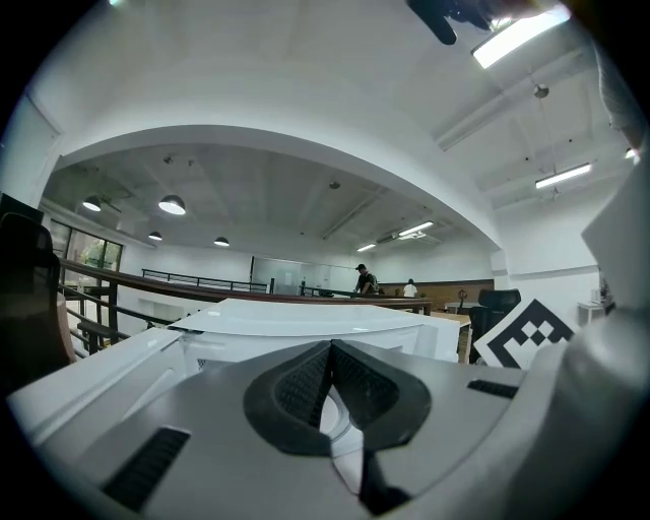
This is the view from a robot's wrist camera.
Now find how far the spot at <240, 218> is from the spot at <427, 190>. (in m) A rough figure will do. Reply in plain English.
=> From the spot at <427, 190> to the spot at <240, 218> it is 5.2 m.
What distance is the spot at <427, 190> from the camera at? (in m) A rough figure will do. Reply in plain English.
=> From where the picture was taken, the spot at <427, 190> is about 1.5 m away.
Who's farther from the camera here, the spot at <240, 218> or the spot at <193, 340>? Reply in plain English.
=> Comparing the spot at <193, 340> and the spot at <240, 218>, the more distant object is the spot at <240, 218>.
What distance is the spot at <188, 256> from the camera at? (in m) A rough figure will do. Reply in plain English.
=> The spot at <188, 256> lies at roughly 4.2 m from the camera.
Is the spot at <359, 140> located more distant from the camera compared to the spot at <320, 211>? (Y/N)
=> N
